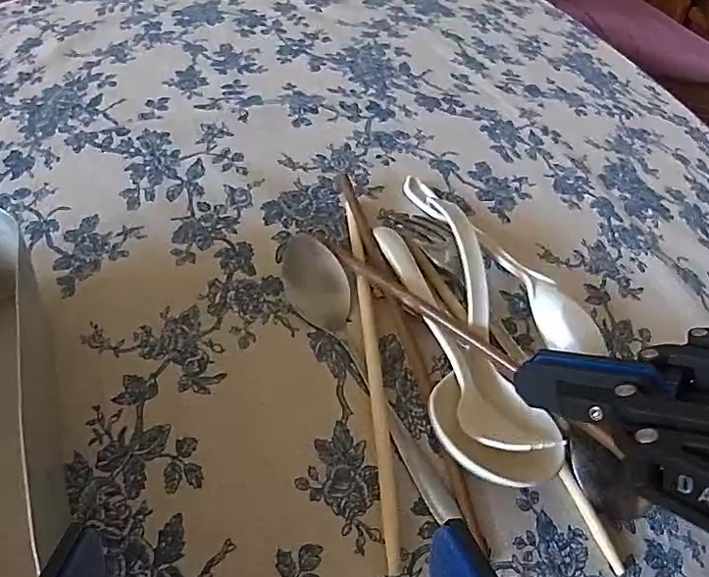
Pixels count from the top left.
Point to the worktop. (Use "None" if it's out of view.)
<172, 84>
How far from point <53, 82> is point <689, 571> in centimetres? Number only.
48.9
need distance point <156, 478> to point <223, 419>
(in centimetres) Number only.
3.5
